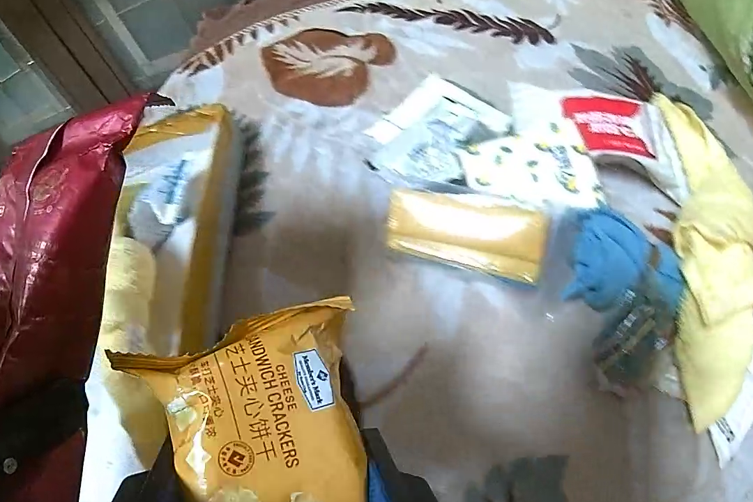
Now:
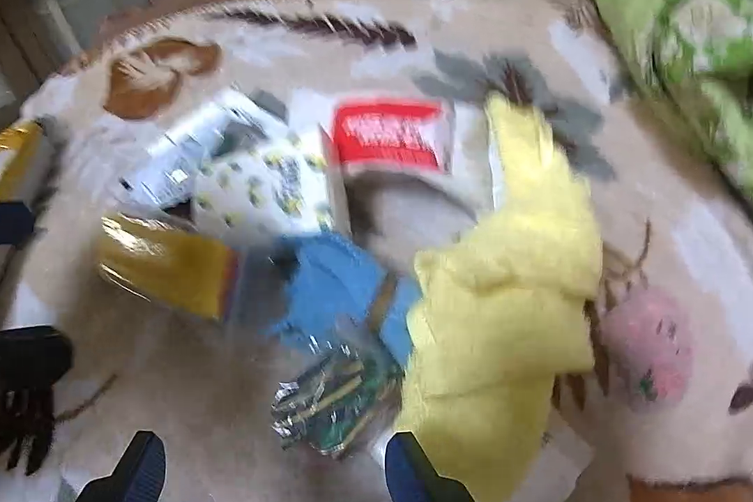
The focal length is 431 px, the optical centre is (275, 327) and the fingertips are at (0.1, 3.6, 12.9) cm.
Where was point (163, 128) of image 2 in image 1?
[376, 113]
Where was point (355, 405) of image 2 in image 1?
[653, 341]
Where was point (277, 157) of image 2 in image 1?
[544, 141]
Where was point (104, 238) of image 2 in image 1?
[402, 214]
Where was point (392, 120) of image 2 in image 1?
[608, 113]
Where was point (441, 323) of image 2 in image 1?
[705, 272]
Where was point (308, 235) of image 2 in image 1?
[590, 209]
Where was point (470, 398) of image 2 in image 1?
[726, 327]
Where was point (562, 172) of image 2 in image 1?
[723, 156]
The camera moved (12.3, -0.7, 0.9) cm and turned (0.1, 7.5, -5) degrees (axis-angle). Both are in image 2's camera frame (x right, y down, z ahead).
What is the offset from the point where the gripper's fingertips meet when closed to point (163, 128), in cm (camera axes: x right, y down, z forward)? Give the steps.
In image 1: (376, 113)
Lens distortion: too large to triangulate
Depth by eye ≈ 27.4 cm
Right of the camera ≈ -7.9 cm
Down from the camera ≈ -14.0 cm
Offset = (right, down, depth) - fingertips = (-7.9, -14.0, 27.4) - (0.1, 3.6, 12.9) = (-8.0, -17.6, 14.5) cm
Between the fingers? no
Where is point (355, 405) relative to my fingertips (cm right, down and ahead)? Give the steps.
In image 1: (653, 341)
Lens distortion: too large to triangulate
Depth by eye ≈ 15.5 cm
Right of the camera = (x - centre x) * depth / focal length = (355 - 275) * 15.5 / 431 = 2.9 cm
Down from the camera = (y - centre y) * depth / focal length = (405 - 327) * 15.5 / 431 = 2.8 cm
Offset = (right, down, depth) - fingertips = (2.9, 2.8, 15.5) - (0.1, 3.6, 12.9) = (2.8, -0.8, 2.6) cm
Between the fingers? no
